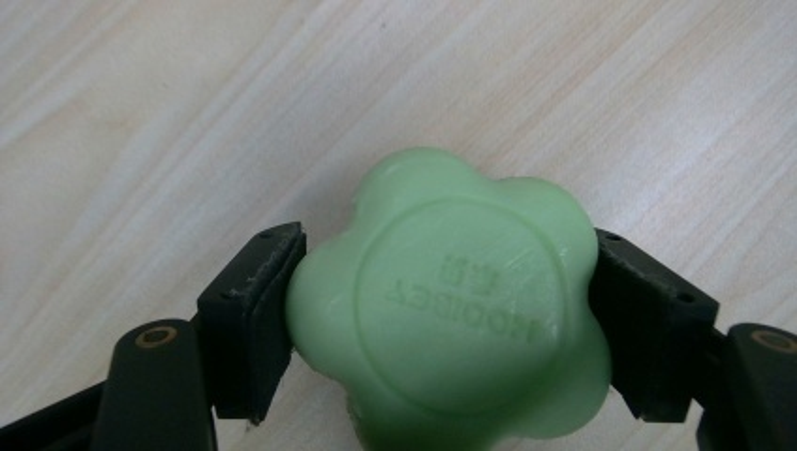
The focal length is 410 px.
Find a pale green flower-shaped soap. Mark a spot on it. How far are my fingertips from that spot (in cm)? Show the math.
Where the fingertips would meet: pixel (433, 252), depth ≈ 11.4 cm
Pale green flower-shaped soap: pixel (440, 318), depth ≈ 7.2 cm
Ahead = object depth − fingertip depth = 7.2 − 11.4 = -4.2 cm
Right of the fingertips ≈ -0.2 cm
Down from the fingertips ≈ 0.9 cm
Total distance = √(ahead² + right² + down²) = √((-4.2)² + (-0.2)² + 0.9²) = 4.3 cm
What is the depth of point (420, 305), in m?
0.073
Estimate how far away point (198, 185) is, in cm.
12.7
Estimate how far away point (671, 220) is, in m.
0.125
